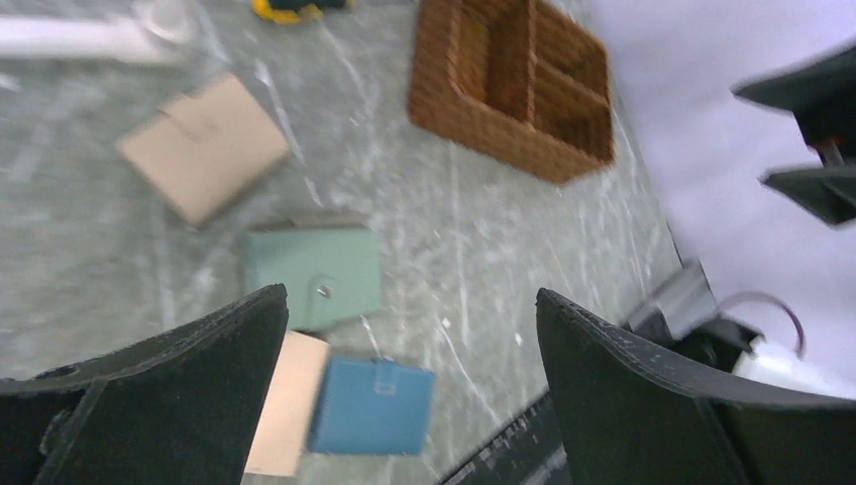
> Forward distance along the gripper's pointing direction, fingertips to the sage-green card holder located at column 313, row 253? Report lengths in cm. Say it as you would aloud.
Thirteen centimetres
> Relative to where the hand is now, is the sage-green card holder left or right?
Left
> What's the distance from the claw tips to the blue wallet? Report lengths in cm. Say it as you would aloud.
Twenty-six centimetres
